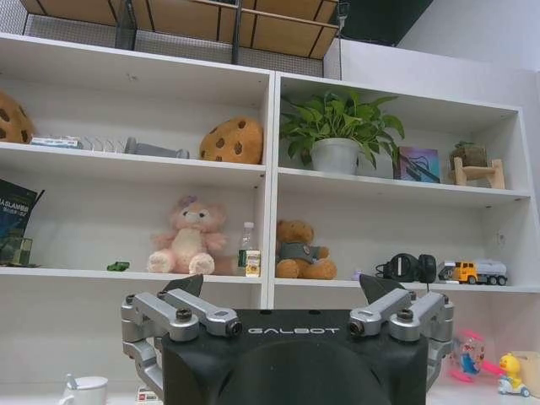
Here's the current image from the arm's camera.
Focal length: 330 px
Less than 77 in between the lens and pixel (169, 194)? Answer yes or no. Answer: yes
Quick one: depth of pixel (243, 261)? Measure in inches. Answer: approx. 41.7 in
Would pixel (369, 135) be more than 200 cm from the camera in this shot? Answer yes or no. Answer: no
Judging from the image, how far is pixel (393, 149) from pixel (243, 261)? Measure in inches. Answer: approx. 25.7 in
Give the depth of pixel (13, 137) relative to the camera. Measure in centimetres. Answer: approx. 103.3 cm
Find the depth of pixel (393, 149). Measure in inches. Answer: approx. 45.7 in
